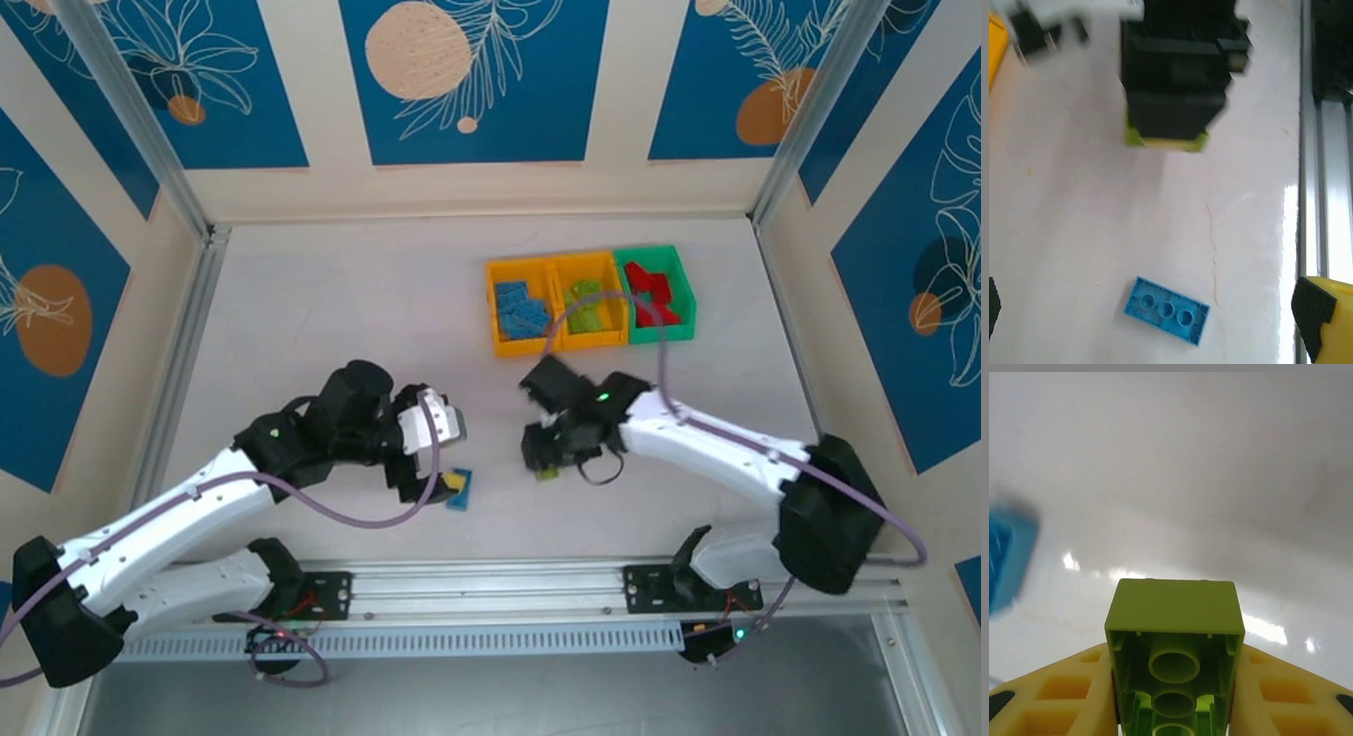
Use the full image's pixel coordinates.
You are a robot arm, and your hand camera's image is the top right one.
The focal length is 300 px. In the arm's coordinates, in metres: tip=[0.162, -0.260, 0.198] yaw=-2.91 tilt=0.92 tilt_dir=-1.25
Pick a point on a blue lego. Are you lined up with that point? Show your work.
Blue lego: pixel (1165, 311)
Going straight down, the gripper lands at: (1167, 314)
Gap right in the picture ≈ -0.002 m
Gap up in the picture ≈ 0.003 m
Picture right, in the arm's axes = (cos(yaw), sin(yaw)) = (cos(-2.91), sin(-2.91)) = (-0.973, -0.230)
Picture up, in the arm's axes = (-sin(yaw), cos(yaw)) = (0.230, -0.973)
Move = gap right * picture right + gap up * picture up = -0.002 * (-0.973, -0.230) + 0.003 * (0.230, -0.973) = (0.003, -0.002) m
Goal = tip + move = (0.162, -0.260) + (0.003, -0.002) = (0.165, -0.262) m
Length of the move = sqrt(0.003^2 + (-0.002)^2) = 0.004 m
Lined up (within 0.02 m)? 0.004 < 0.02, so yes
